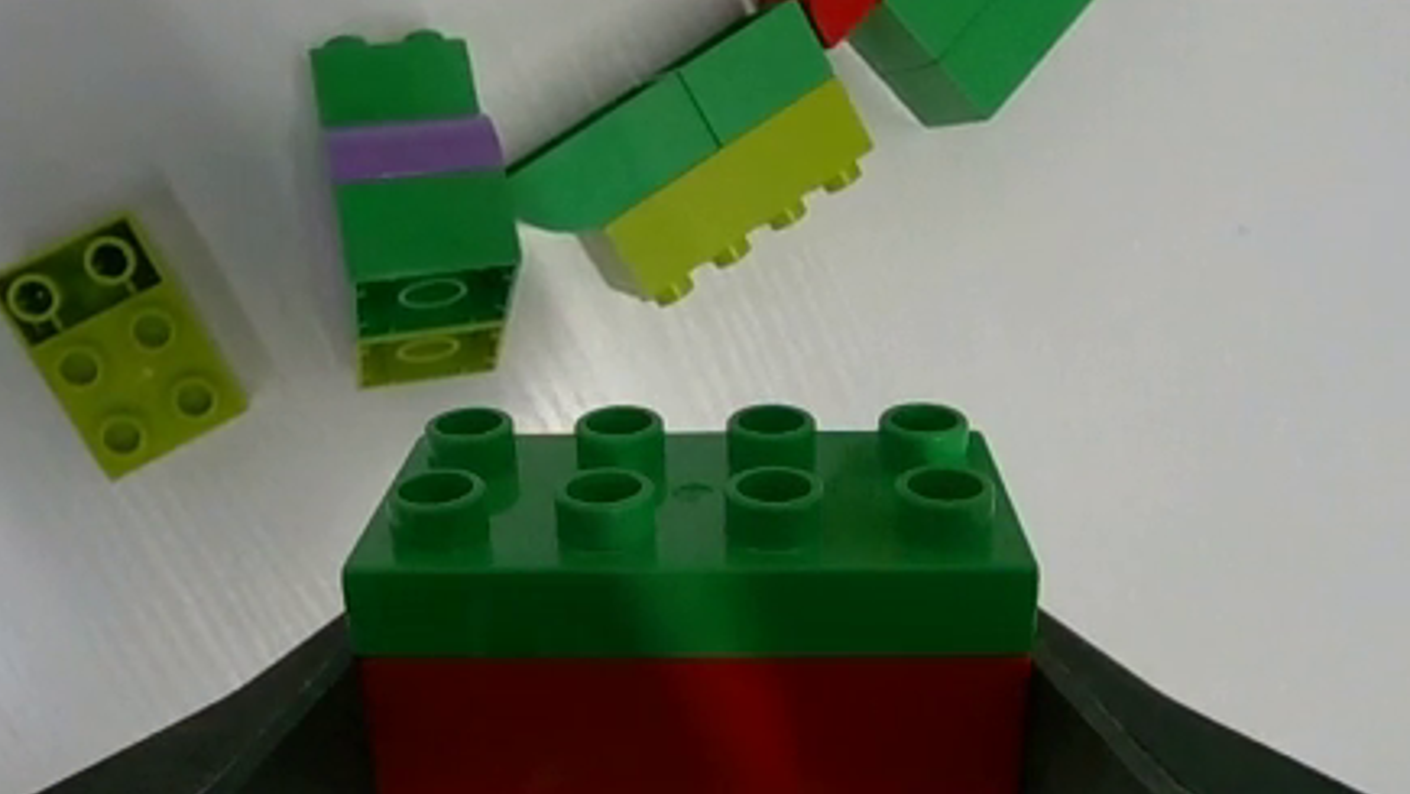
Mirror the photo across its vertical centre line. From the lone lime brick seen at x=121, y=338, which way is the loose legos seen at x=792, y=128 now, right or left?
Left
In the camera image, which one lacks the other on its left side: the loose legos seen at x=792, y=128 or the lone lime brick seen at x=121, y=338?
The lone lime brick
